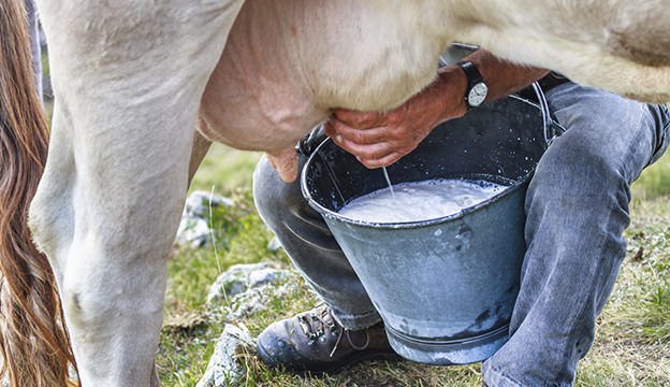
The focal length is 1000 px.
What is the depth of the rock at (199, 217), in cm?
497.3
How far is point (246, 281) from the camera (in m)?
3.77
